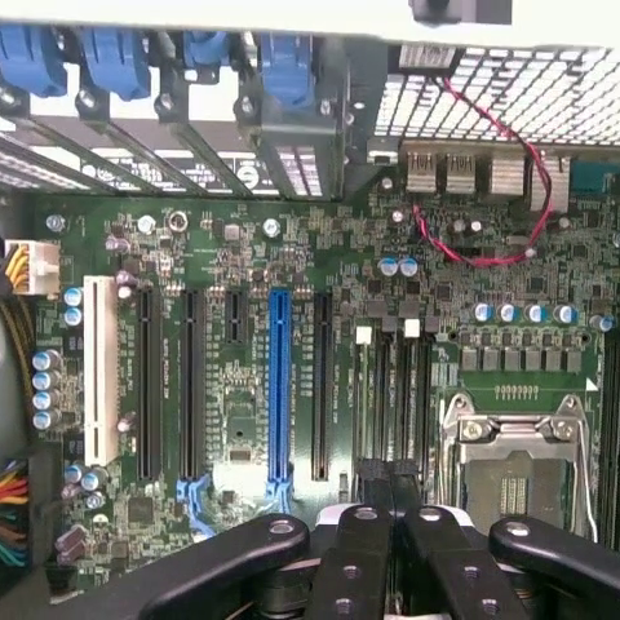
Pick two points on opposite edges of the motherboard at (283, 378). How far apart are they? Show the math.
Actual size ≈ 27.0 cm
Edge pixels: (38, 394), (603, 358)
Size in the image = sqrt((603 - 38)^2 + (394 - 358)^2) = 566 px
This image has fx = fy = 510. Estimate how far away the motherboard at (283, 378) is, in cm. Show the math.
Distance = focal length * actual size / size in the image = 510 * 27.0 / 566 = 24.3 cm
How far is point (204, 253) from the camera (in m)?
0.24
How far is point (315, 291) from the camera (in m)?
0.24
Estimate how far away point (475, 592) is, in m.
0.08
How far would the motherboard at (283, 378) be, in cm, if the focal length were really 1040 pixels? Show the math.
Distance = focal length * actual size / size in the image = 1040 * 27.0 / 566 = 49.6 cm
